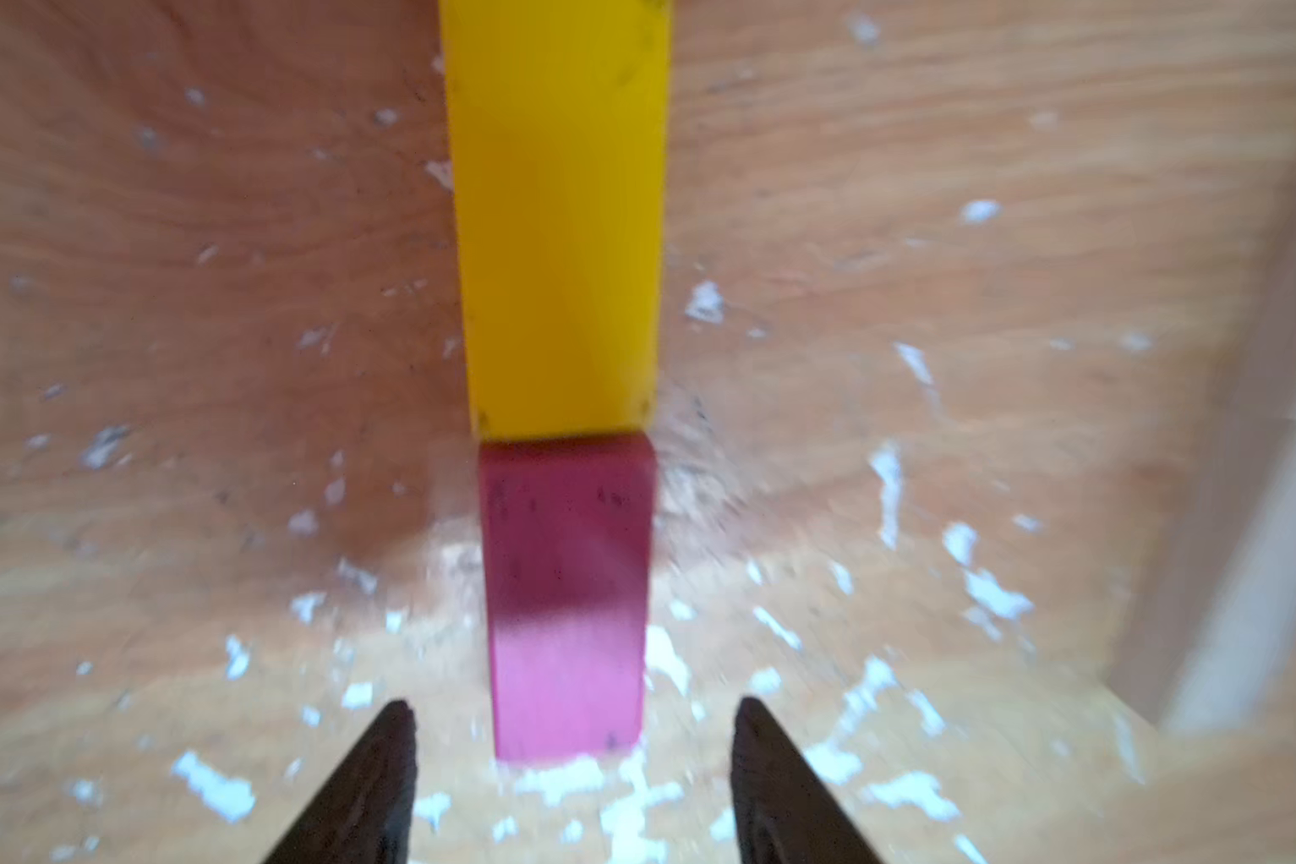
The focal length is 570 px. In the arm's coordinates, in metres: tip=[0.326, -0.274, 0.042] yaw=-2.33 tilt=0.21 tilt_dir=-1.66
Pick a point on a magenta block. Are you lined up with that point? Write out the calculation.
Magenta block: pixel (563, 593)
Going straight down, the gripper lands at: (565, 685)
Gap right in the picture ≈ 0.000 m
Gap up in the picture ≈ 0.019 m
Picture right, in the arm's axes = (cos(yaw), sin(yaw)) = (cos(-2.33), sin(-2.33)) = (-0.688, -0.725)
Picture up, in the arm's axes = (-sin(yaw), cos(yaw)) = (0.725, -0.688)
Move = gap right * picture right + gap up * picture up = 0.000 * (-0.688, -0.725) + 0.019 * (0.725, -0.688) = (0.014, -0.013) m
New position = tip + move = (0.326, -0.274) + (0.014, -0.013) = (0.340, -0.287) m
Length of the move = sqrt(0.014^2 + (-0.013)^2) = 0.019 m
Lined up (within 0.02 m)? 0.019 < 0.02, so yes
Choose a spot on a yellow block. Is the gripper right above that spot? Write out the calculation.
Yellow block: pixel (560, 197)
Going straight down, the gripper lands at: (565, 685)
Gap right in the picture ≈ 0.000 m
Gap up in the picture ≈ 0.079 m
Picture right, in the arm's axes = (cos(yaw), sin(yaw)) = (cos(-2.33), sin(-2.33)) = (-0.688, -0.725)
Picture up, in the arm's axes = (-sin(yaw), cos(yaw)) = (0.725, -0.688)
Move = gap right * picture right + gap up * picture up = 0.000 * (-0.688, -0.725) + 0.079 * (0.725, -0.688) = (0.057, -0.054) m
New position = tip + move = (0.326, -0.274) + (0.057, -0.054) = (0.383, -0.328) m
Length of the move = sqrt(0.057^2 + (-0.054)^2) = 0.079 m
Lined up (within 0.02 m)? 0.079 >= 0.02, so no
